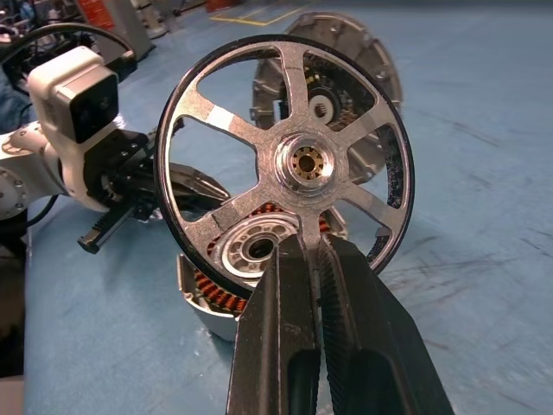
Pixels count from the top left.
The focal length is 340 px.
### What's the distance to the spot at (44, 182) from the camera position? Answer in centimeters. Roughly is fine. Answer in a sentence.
Relative to the camera, the spot at (44, 182) sits at a depth of 28 cm.

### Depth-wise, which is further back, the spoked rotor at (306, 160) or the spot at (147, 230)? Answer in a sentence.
Between the spoked rotor at (306, 160) and the spot at (147, 230), the object deeper in the scene is the spot at (147, 230).

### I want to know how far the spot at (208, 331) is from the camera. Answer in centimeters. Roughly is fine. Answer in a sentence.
Seen from the camera, the spot at (208, 331) lies at a depth of 19 cm.

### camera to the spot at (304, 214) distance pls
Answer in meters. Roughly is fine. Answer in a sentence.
The spot at (304, 214) appears at a camera distance of 0.10 m.

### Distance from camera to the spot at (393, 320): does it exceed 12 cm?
Nope

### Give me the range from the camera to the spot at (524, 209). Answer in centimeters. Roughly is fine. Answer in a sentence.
The distance from the camera to the spot at (524, 209) is 20 cm.

